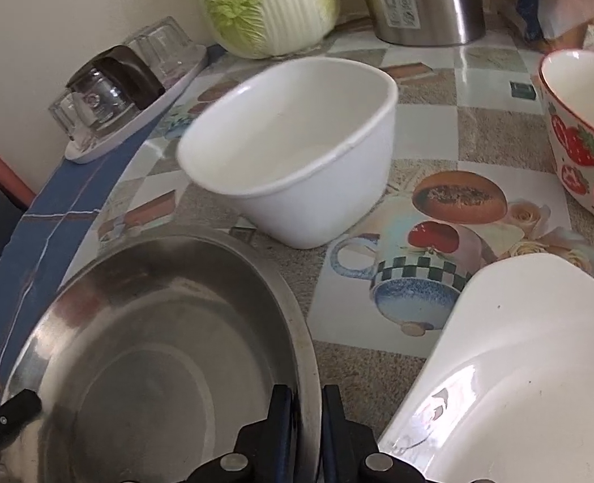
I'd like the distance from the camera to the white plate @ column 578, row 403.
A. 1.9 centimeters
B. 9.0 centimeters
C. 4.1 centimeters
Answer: B
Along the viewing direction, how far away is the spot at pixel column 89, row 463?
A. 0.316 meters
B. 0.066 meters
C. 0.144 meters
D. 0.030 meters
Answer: C
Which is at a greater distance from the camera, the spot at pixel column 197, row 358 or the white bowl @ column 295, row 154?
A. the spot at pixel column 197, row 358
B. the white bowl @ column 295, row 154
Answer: B
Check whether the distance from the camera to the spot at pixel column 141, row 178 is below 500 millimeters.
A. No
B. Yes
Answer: B
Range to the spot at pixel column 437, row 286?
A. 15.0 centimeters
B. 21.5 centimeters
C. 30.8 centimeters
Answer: A
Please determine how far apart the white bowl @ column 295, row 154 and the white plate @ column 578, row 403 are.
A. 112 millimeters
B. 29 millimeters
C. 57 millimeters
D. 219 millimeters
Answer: D
